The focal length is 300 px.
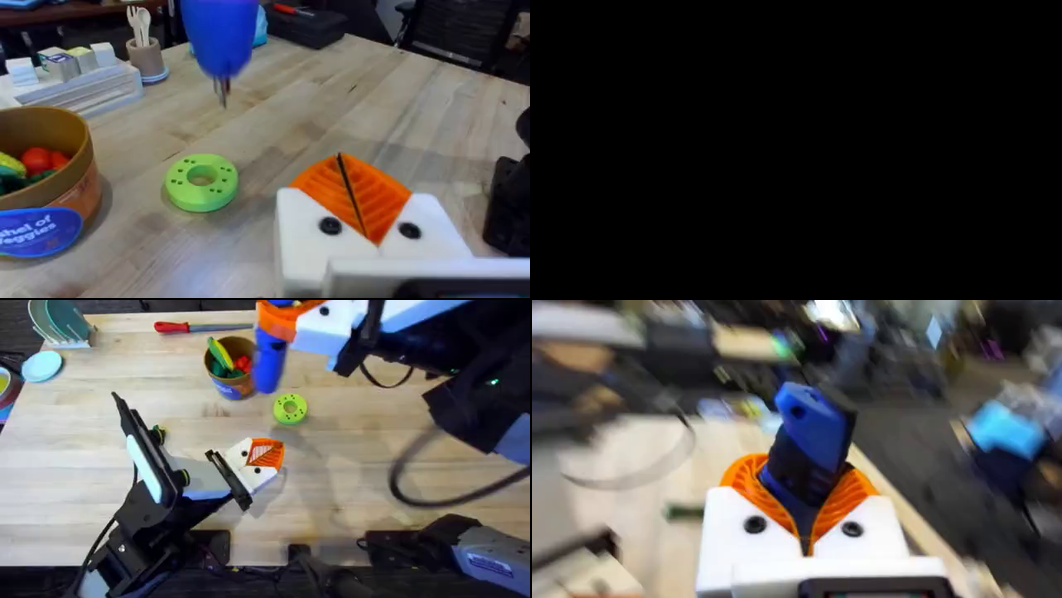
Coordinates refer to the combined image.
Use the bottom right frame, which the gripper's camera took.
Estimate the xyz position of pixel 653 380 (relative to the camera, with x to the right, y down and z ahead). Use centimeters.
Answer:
(-97.6, -42.9, 201.4)

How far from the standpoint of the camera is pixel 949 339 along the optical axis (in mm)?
4642

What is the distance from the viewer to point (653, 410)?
1.081 metres

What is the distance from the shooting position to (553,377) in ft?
2.991

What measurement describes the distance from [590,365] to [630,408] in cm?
58.3

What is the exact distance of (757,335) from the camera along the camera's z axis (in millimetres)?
2956

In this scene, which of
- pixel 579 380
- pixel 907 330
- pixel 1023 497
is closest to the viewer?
pixel 579 380

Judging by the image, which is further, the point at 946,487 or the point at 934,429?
the point at 934,429

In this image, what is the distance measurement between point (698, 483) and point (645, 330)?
1.646 metres

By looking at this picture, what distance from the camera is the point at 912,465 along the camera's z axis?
9.179 feet

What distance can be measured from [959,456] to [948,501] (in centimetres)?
95.0

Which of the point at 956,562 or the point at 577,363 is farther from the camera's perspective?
the point at 577,363

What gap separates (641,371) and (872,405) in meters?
2.825

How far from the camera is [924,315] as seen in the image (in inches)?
178.06

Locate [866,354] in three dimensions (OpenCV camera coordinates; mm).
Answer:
(875, -1200, 4068)

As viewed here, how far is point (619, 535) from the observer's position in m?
0.515

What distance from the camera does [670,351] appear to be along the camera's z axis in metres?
1.966
